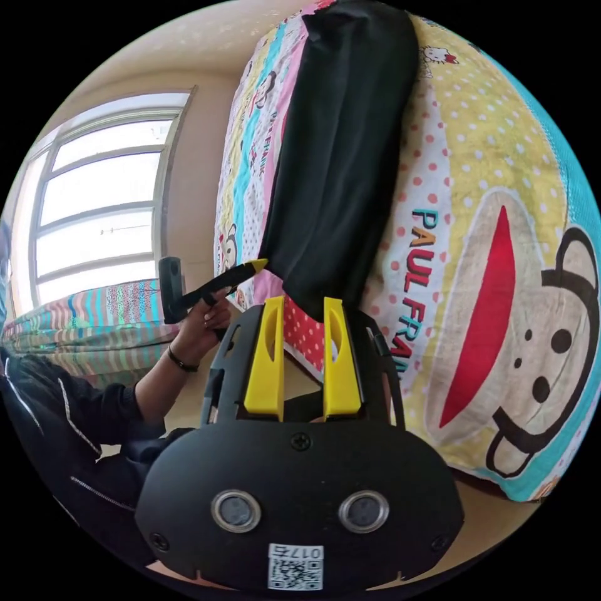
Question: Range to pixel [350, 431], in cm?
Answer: Somewhere near 4.6 cm.

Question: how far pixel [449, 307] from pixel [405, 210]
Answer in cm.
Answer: I'd say 8.6 cm.

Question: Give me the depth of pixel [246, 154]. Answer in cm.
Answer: I'd estimate 36.8 cm.

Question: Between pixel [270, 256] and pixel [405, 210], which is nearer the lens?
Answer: Closer: pixel [405, 210]

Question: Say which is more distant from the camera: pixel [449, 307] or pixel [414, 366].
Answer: pixel [414, 366]

